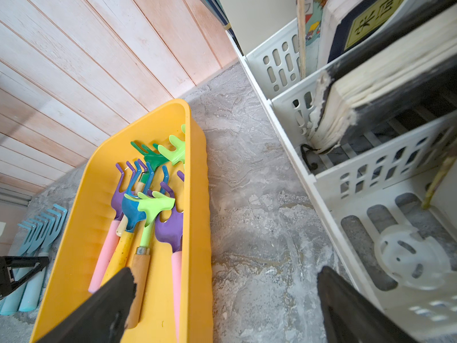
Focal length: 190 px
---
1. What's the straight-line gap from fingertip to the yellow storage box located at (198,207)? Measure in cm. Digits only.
12.5
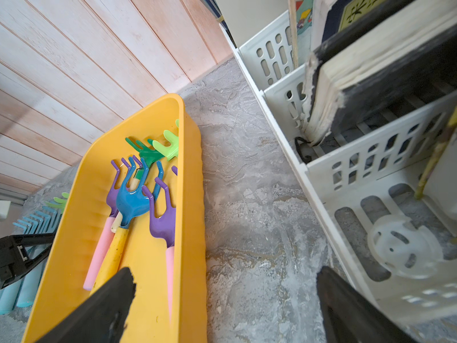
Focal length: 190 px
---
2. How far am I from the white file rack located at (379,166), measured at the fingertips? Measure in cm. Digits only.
14.7
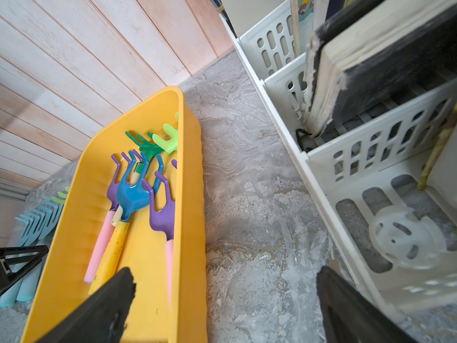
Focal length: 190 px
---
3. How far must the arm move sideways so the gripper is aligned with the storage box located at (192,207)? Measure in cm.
4.1 to the left
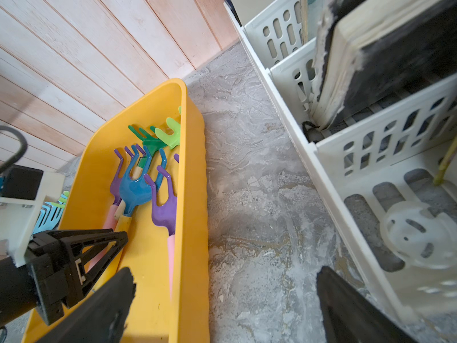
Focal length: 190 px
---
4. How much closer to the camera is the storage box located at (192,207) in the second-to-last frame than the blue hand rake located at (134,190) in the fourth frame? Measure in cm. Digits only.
10.4
